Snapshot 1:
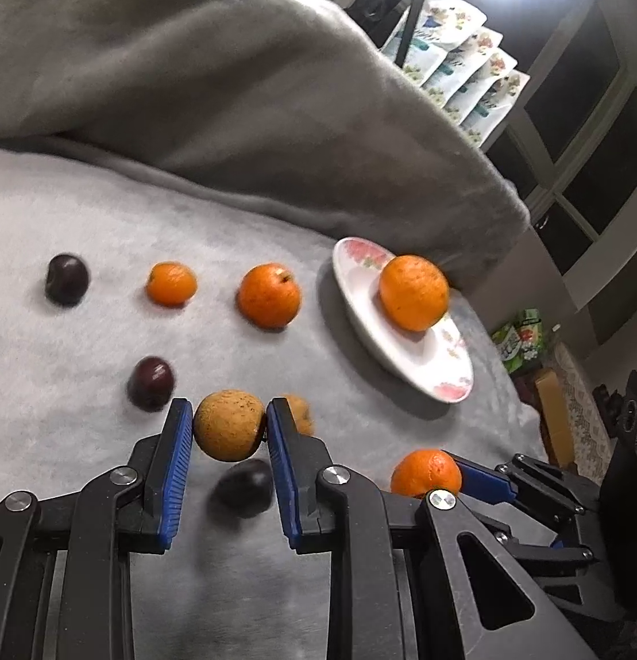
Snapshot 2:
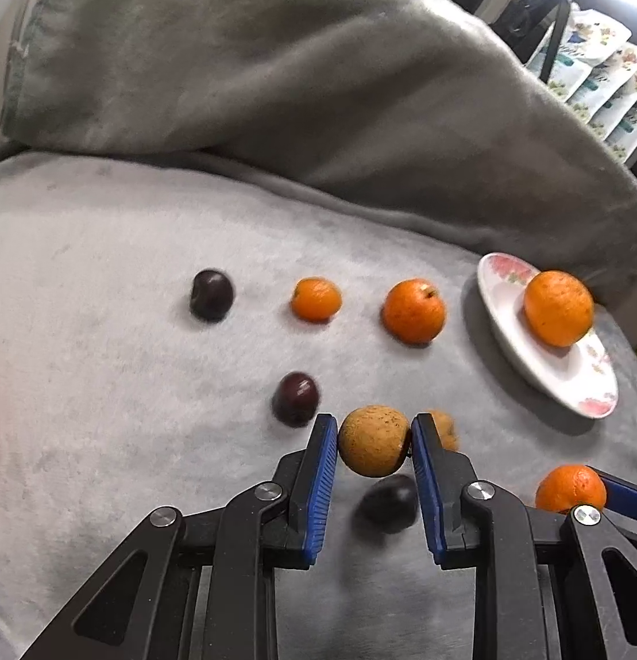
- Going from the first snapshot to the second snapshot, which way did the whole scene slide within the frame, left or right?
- right
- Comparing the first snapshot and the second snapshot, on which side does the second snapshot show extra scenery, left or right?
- left
